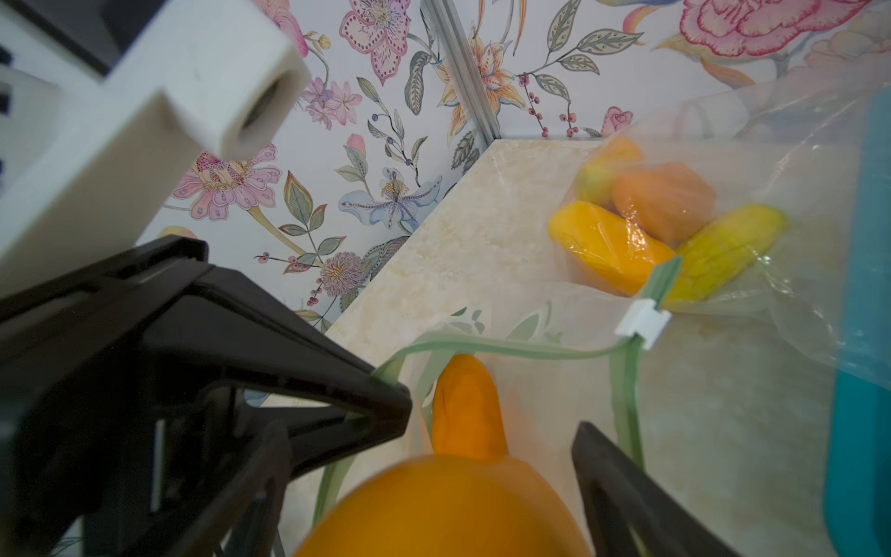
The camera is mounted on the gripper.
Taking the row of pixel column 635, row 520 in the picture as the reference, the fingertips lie above it.
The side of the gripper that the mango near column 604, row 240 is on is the right.
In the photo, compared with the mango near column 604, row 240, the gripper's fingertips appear lower.
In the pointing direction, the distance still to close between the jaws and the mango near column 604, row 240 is 18 centimetres.
